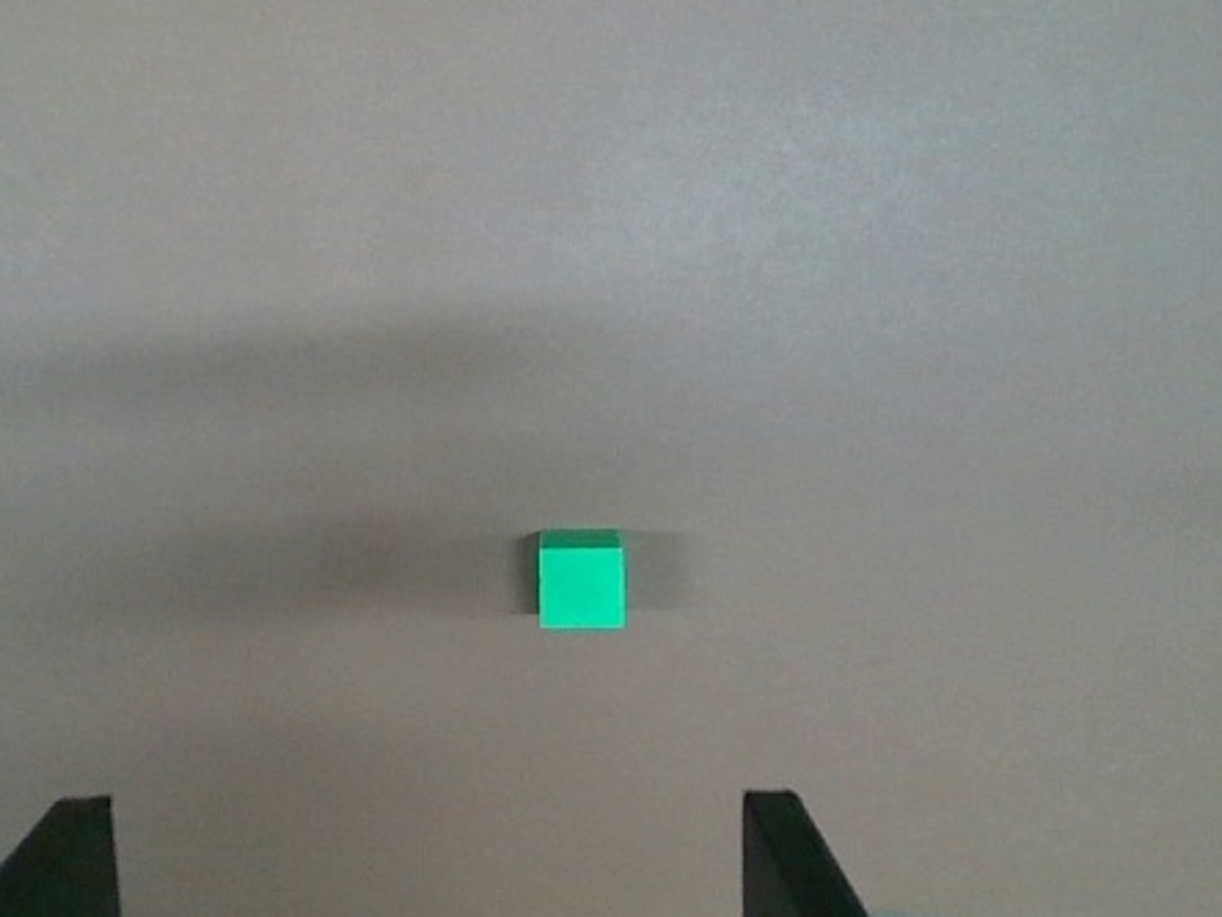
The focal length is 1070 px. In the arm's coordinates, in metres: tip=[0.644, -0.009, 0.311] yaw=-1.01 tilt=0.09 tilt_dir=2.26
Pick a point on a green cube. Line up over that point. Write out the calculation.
Green cube: at (579, 560)
Spot straight below the gripper: (533, 469)
Offset right in the image ≈ 0.021 m
Offset up in the image ≈ -0.034 m
Image right, in the arm's axes = (cos(yaw), sin(yaw)) = (cos(-1.01), sin(-1.01)) = (0.532, -0.847)
Image up, in the arm's axes = (-sin(yaw), cos(yaw)) = (0.847, 0.532)
Move = offset right × image right + offset up × image up = 0.021 × (0.532, -0.847) + (-0.034) × (0.847, 0.532) = (-0.018, -0.036) m
New position = tip + move = (0.644, -0.009) + (-0.018, -0.036) = (0.626, -0.045) m
Length of the move = √((-0.018)² + (-0.036)²) = 0.040 m
Already lined up (within 0.02 m)? 0.040 ≥ 0.02, so no
